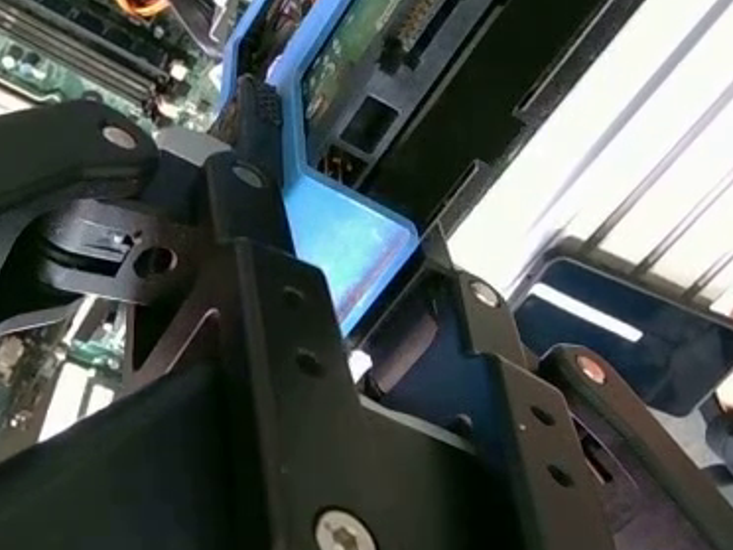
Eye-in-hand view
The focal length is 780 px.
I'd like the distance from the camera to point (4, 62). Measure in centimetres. 36.1cm.
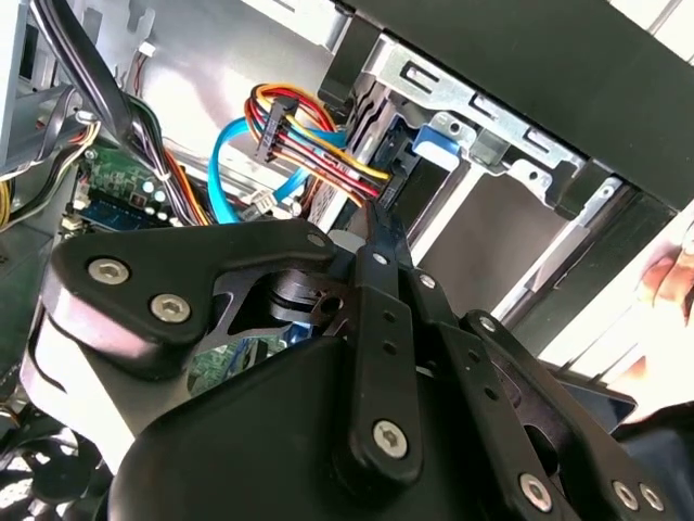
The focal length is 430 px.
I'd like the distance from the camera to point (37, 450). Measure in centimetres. 33.2cm.
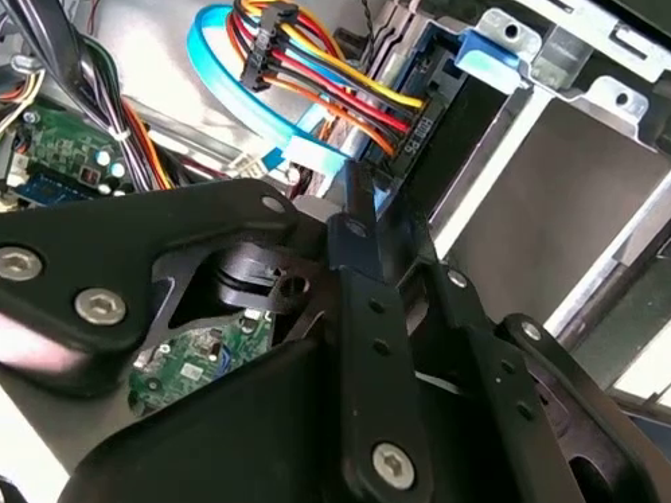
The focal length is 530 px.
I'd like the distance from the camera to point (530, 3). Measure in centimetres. 12.0cm.
